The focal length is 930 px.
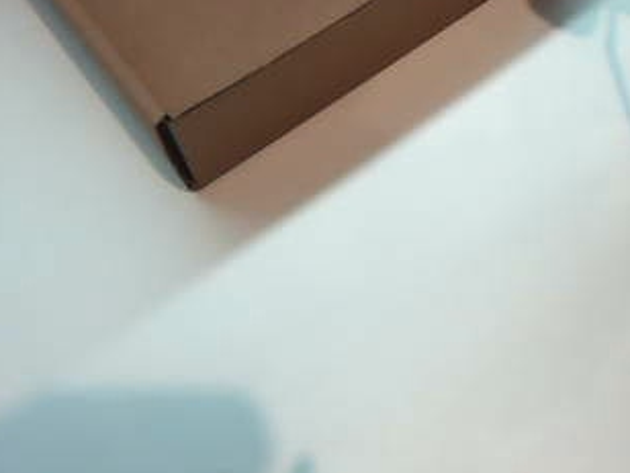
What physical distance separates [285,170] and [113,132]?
0.07 meters

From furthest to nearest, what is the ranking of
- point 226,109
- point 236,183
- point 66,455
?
point 236,183
point 66,455
point 226,109

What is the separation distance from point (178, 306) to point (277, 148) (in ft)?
0.22

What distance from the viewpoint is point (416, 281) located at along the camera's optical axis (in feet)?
1.11

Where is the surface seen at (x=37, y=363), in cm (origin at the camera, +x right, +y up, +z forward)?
(-9.1, -4.2, 33.8)

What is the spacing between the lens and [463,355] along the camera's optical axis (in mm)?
330

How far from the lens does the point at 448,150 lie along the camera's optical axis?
35.1 cm

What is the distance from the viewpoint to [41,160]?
1.174 feet

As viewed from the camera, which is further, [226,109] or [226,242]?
[226,242]

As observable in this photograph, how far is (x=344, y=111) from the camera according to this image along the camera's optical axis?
0.36 metres

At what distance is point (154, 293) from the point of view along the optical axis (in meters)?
0.34

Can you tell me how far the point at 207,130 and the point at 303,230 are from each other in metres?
0.06

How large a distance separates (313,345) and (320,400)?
0.062ft

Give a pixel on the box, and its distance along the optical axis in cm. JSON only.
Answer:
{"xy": [385, 54], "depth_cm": 35.0}

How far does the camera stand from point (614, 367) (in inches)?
12.83

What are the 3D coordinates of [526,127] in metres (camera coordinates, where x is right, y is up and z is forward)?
(0.082, 0.042, 0.353)

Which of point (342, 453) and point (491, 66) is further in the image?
point (491, 66)

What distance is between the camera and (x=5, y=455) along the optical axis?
12.98 inches
